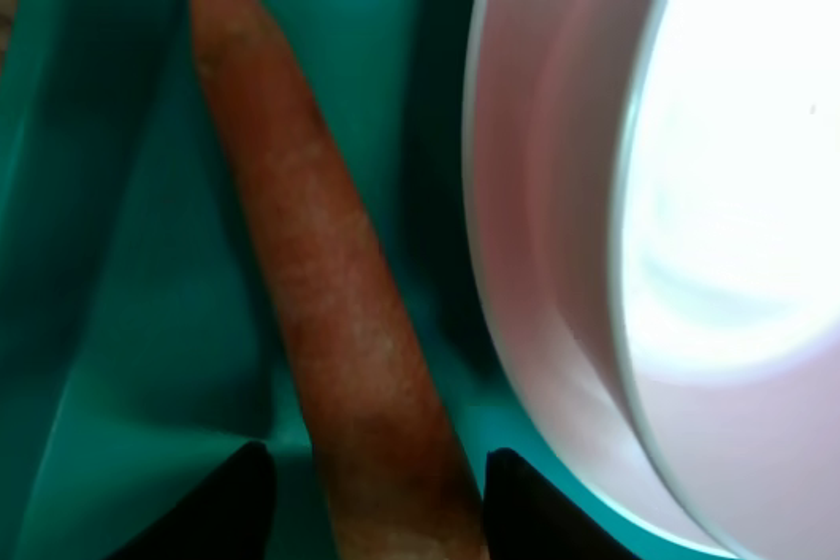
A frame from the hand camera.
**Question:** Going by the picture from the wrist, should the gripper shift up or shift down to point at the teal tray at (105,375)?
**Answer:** up

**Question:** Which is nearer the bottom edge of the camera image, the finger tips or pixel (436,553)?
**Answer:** pixel (436,553)

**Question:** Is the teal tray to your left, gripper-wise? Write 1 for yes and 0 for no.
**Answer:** 1

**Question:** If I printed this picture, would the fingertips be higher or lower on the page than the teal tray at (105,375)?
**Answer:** lower

